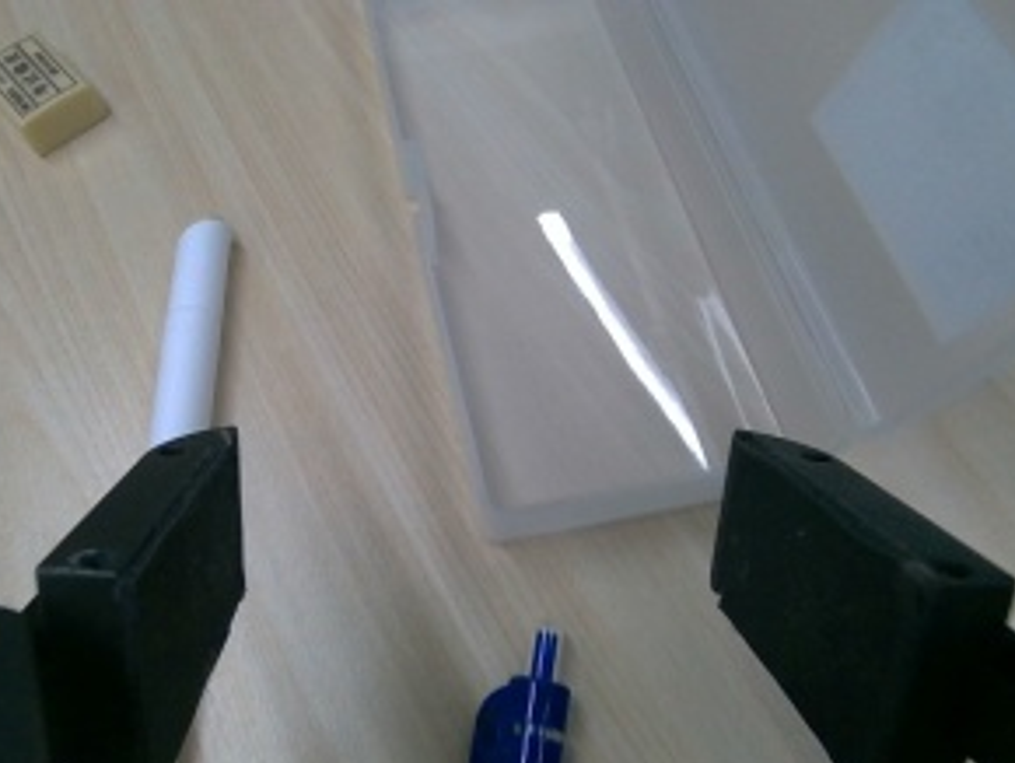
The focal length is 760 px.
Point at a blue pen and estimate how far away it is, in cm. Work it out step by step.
Pixel: (519, 736)
Edge pixels: (473, 730), (560, 741)
Apparent size = √((560 - 473)² + (741 - 730)²) = 88 px
Actual size ≈ 1.5 cm
Depth = focal length × actual size / apparent size = 760 × 1.5 / 88 = 13.0 cm
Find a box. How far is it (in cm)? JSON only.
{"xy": [575, 264], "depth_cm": 18.6}
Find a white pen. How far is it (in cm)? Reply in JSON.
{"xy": [187, 351], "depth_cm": 17.1}
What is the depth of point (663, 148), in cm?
19.9
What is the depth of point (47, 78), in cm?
20.9
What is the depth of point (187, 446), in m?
0.092
